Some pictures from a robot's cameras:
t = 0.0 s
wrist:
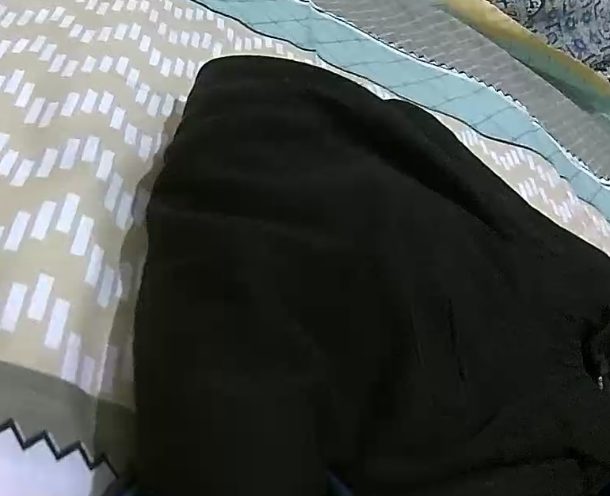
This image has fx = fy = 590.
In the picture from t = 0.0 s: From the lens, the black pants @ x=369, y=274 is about 17.8 cm away.
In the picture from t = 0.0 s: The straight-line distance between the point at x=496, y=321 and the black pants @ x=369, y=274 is 5.9 cm.
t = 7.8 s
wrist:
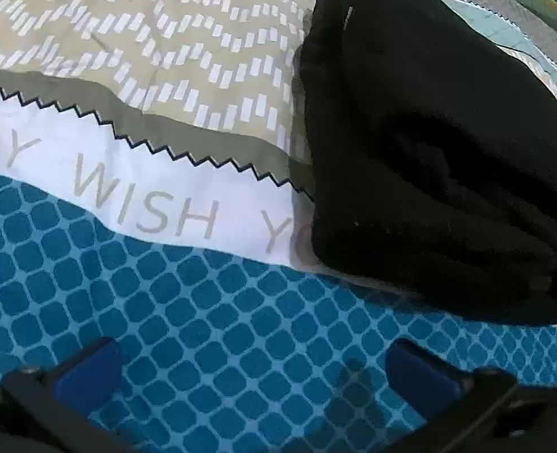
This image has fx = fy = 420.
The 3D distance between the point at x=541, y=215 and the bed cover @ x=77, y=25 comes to 24.1 cm.
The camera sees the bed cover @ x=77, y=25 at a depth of 18.3 cm.
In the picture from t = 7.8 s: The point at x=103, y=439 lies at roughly 6.6 cm from the camera.
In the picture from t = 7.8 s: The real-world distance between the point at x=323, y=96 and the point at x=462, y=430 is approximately 16.3 cm.
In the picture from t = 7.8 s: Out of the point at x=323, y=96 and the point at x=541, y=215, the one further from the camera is the point at x=323, y=96.
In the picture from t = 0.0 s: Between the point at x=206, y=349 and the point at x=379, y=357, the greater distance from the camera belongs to the point at x=379, y=357.
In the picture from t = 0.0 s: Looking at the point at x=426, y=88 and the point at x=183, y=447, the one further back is the point at x=426, y=88.
